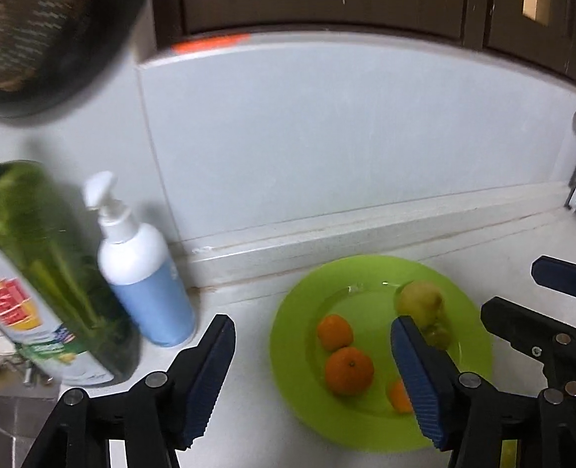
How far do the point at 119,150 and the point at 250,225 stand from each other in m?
0.158

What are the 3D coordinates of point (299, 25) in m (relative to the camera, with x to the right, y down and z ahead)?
(0.007, -0.215, 0.262)

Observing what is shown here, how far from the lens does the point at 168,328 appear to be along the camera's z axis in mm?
256

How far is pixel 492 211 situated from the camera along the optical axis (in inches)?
15.38

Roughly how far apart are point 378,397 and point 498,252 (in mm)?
288

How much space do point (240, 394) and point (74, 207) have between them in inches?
9.53

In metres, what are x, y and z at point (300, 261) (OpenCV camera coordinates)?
(0.015, 0.032, 0.355)

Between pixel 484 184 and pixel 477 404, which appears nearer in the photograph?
pixel 477 404

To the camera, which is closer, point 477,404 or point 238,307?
point 477,404

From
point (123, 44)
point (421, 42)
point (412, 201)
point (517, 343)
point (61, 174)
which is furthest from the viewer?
point (412, 201)

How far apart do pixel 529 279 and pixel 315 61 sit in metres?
0.387

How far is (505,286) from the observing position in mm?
318

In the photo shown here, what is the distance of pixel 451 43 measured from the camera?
293 millimetres

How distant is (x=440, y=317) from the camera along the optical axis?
0.261 m

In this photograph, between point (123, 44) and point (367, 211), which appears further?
point (367, 211)

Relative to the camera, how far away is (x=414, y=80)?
0.257 m

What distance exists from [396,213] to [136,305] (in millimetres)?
301

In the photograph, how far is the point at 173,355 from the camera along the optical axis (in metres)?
0.279

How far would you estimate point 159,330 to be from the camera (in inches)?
9.90

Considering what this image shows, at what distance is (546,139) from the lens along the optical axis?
13.49 inches

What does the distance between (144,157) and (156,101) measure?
0.053 metres

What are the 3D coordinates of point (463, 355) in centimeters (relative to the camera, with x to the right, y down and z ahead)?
(16.9, 11.9, 24.4)

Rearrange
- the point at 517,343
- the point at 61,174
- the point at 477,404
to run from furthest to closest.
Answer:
1. the point at 61,174
2. the point at 517,343
3. the point at 477,404
